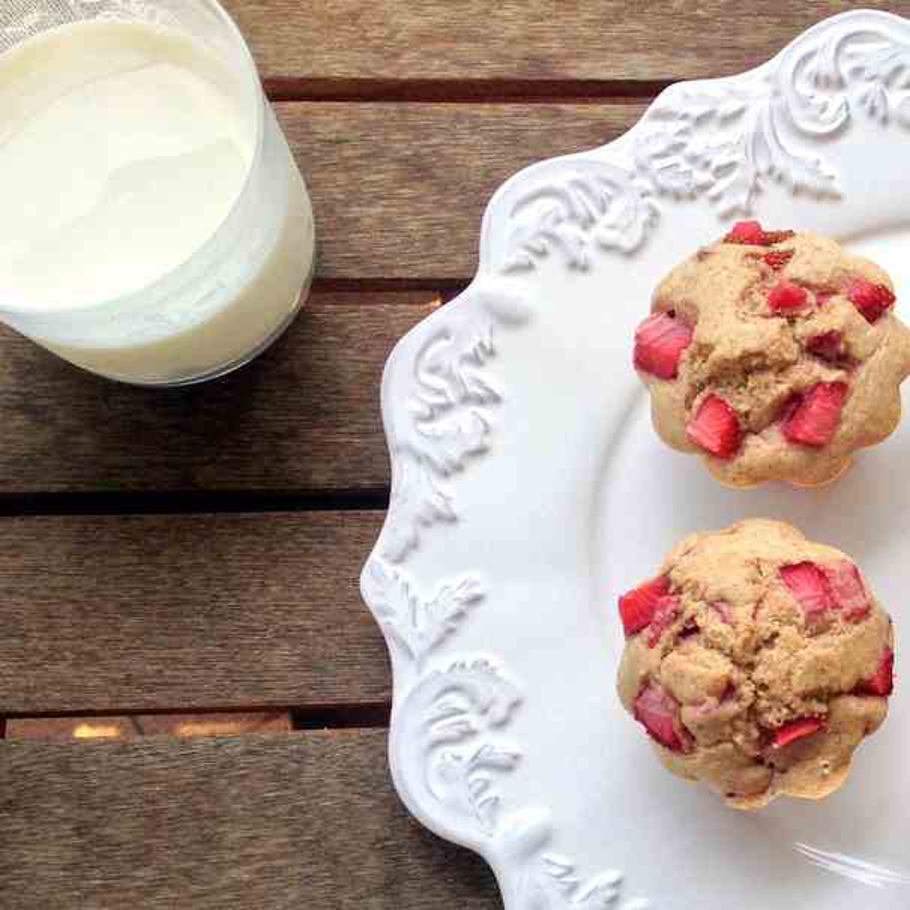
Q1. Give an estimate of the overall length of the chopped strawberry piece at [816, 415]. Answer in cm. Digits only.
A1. 1.9

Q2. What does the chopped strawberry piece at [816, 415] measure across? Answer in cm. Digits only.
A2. 1.2

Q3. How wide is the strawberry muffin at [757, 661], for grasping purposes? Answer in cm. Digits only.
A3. 7.1

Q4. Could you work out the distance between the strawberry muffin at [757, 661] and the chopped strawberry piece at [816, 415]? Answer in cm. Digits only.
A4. 6.2

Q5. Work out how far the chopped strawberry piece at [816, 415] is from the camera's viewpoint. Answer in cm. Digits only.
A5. 44.9

